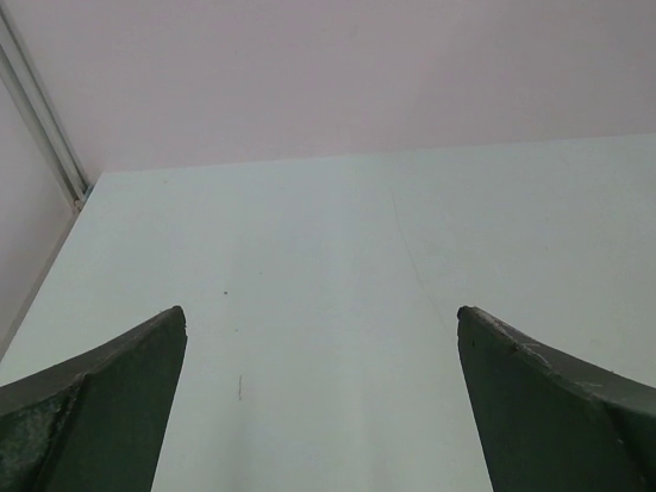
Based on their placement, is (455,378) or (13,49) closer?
(455,378)

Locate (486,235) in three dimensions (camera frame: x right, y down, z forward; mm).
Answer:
(187, -12, 550)

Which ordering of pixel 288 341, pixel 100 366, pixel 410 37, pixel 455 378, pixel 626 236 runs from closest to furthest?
pixel 100 366 < pixel 455 378 < pixel 288 341 < pixel 626 236 < pixel 410 37

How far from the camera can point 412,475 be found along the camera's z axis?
1.156 feet

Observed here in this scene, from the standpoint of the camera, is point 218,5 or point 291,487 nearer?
point 291,487

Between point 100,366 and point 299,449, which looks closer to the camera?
point 100,366

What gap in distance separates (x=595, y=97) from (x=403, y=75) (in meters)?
0.277

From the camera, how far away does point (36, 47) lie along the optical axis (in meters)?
0.567

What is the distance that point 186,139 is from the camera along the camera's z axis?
2.161 feet

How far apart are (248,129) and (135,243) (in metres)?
0.220

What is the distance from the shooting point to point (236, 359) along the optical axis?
439mm

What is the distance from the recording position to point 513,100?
0.648 metres

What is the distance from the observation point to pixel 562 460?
0.273 ft

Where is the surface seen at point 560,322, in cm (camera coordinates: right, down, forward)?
(22.7, 7.5, 45.2)

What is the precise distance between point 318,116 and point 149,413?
57.5 centimetres

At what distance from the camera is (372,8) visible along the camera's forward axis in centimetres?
56.0

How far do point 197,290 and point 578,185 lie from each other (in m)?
0.498

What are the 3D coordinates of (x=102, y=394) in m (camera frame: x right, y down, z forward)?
(-0.045, 0.030, 0.092)

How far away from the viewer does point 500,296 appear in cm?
48.1

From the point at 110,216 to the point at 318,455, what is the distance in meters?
0.426

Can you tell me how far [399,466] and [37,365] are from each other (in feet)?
1.156

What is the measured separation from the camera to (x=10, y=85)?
1.850ft

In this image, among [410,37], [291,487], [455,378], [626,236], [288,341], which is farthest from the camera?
[410,37]
